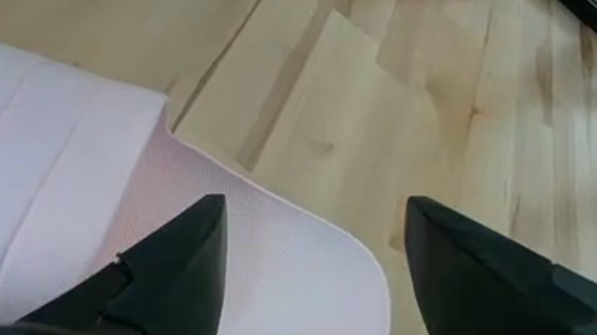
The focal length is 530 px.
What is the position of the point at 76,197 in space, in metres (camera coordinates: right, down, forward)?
(-0.067, 0.009, 0.158)

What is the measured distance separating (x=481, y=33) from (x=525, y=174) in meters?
0.136

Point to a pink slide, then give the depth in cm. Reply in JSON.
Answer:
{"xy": [20, 219], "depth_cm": 14.9}

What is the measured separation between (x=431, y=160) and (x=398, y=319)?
11.4cm

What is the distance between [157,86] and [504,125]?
0.281 meters

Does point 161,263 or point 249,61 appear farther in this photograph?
point 249,61

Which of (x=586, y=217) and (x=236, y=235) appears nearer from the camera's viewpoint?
(x=236, y=235)

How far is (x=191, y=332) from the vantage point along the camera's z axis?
7.8 centimetres

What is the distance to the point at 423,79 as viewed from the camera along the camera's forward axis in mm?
387

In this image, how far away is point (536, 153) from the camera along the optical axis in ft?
1.412

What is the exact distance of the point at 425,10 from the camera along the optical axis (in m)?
0.430

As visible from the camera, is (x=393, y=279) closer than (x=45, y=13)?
No

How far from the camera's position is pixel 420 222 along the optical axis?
0.331 feet

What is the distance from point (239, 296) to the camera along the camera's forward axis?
8.43 inches

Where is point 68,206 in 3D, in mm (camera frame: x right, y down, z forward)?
(-69, 11, 156)

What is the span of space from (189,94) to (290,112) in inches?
2.40

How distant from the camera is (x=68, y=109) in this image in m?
0.172

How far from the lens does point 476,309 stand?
0.081 m
